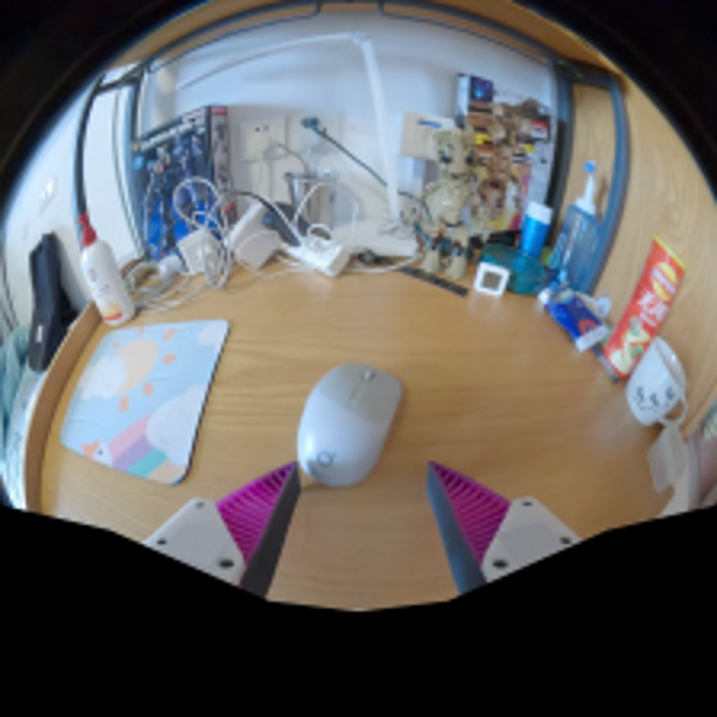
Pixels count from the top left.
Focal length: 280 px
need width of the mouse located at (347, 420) That'd be about 2.4 in.
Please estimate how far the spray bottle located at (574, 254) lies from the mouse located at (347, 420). roughly 18.6 in
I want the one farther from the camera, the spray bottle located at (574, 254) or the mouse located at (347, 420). Probably the spray bottle.
